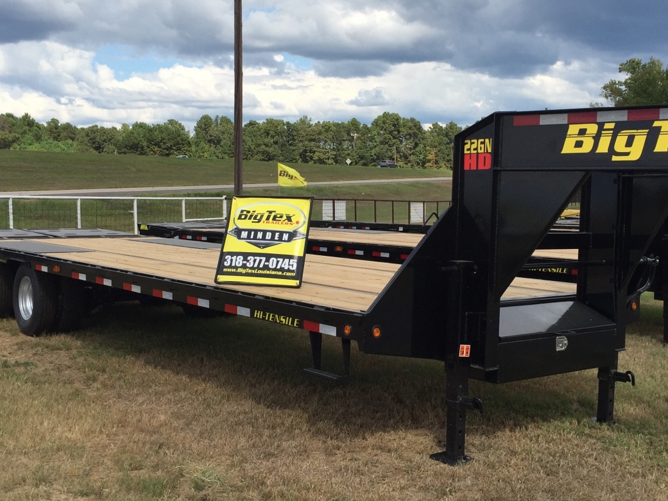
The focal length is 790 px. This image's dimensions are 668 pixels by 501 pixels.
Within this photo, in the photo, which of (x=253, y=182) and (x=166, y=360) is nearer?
(x=166, y=360)

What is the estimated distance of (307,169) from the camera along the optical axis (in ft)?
244

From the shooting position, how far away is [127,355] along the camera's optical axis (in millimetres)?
7983

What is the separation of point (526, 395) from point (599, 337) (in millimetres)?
1244

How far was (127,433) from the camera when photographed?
5.52 m

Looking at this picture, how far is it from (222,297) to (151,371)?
1.66 metres

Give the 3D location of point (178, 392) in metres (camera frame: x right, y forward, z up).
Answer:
(-1.29, 6.60, -1.18)

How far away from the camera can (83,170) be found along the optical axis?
58.1 metres

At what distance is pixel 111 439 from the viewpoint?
17.7ft

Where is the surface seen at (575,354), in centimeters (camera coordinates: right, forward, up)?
(165, 536, -71)

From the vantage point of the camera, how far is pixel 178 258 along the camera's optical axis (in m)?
8.77

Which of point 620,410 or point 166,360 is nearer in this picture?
point 620,410

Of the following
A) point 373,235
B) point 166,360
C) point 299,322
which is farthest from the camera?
point 373,235

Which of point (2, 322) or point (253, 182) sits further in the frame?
point (253, 182)

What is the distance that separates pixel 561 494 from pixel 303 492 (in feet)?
4.79

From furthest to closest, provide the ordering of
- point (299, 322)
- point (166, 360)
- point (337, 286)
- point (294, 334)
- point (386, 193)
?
point (386, 193), point (294, 334), point (166, 360), point (337, 286), point (299, 322)

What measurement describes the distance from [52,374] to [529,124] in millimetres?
4900

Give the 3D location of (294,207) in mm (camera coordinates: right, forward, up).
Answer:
(-323, 6482, 350)

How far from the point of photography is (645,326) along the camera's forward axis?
33.8 feet

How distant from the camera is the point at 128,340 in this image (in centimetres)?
878

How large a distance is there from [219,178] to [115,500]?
55939mm

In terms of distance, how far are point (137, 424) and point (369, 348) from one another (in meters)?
1.96

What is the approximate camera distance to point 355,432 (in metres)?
5.61
